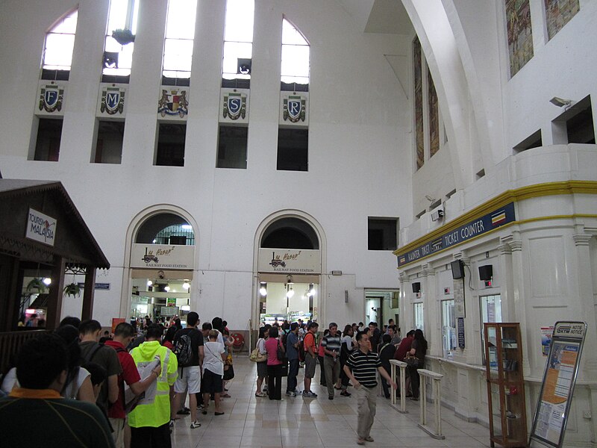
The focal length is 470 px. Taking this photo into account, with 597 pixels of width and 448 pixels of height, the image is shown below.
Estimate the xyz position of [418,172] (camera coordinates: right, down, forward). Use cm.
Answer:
(499, -213, 1972)

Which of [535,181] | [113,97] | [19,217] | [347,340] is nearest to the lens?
[19,217]

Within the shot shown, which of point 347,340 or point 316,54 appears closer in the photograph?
point 347,340

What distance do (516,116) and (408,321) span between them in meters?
5.80

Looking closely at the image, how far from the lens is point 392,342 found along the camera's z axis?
12477mm

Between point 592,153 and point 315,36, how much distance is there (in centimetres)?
1710

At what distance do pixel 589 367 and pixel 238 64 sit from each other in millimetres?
18937

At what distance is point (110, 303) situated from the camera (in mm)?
19031

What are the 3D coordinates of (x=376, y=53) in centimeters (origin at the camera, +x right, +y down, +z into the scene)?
(356, -779, 2161)

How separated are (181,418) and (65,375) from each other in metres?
6.59

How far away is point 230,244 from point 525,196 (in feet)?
47.4

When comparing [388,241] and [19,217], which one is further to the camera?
[388,241]

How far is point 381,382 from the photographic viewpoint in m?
11.0

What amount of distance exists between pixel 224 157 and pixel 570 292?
63.8ft

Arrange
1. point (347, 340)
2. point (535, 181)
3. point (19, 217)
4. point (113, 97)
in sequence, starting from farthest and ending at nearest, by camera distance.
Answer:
point (113, 97) → point (347, 340) → point (535, 181) → point (19, 217)

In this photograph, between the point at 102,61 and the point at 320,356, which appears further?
the point at 102,61

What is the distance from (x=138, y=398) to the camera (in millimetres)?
4246

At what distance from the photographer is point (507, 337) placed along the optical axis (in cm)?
679

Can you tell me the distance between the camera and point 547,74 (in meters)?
10.4

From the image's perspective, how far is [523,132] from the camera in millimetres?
11391

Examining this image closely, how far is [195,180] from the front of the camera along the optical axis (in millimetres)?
20250

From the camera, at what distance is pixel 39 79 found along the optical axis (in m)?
20.8

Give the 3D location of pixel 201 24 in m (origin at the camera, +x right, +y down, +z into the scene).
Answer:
(-4.42, -9.06, 21.47)
